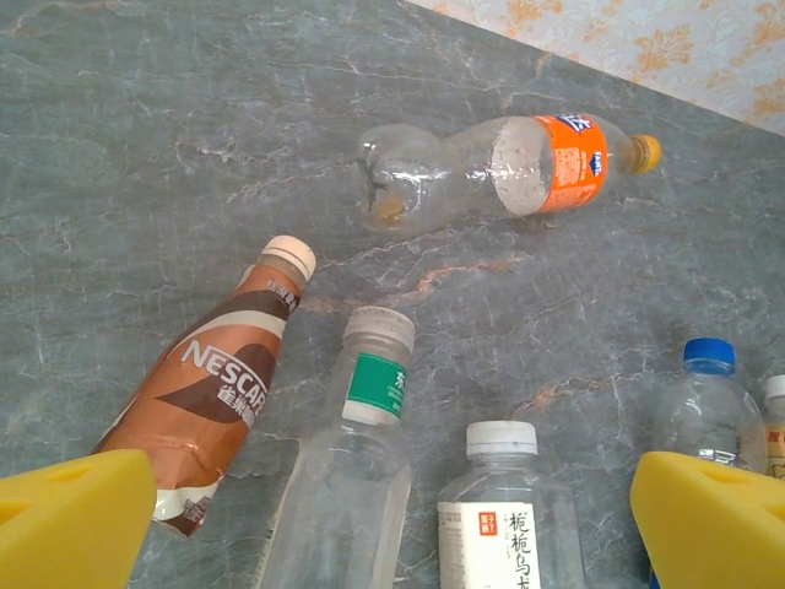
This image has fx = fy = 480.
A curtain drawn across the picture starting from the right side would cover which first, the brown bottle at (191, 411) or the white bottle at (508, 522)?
The white bottle
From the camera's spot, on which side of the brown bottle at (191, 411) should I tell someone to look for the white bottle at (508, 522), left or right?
Right
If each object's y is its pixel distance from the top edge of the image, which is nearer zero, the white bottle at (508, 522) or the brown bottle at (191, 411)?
The brown bottle
